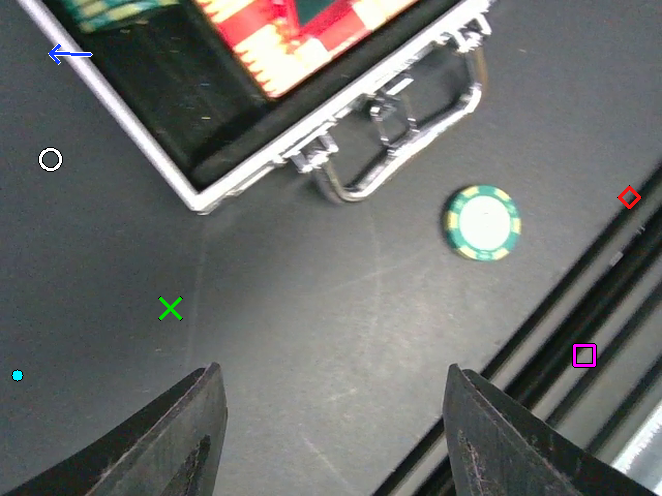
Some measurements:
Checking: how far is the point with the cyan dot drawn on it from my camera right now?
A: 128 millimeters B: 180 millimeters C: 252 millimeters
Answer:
B
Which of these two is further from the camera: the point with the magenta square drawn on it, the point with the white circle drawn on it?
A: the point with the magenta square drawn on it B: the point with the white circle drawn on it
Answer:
A
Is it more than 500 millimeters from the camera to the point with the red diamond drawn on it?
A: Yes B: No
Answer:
B
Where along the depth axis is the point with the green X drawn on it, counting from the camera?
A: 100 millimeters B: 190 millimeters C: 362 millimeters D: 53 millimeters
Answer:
B
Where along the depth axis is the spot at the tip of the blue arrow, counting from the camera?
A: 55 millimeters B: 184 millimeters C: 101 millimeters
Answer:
B
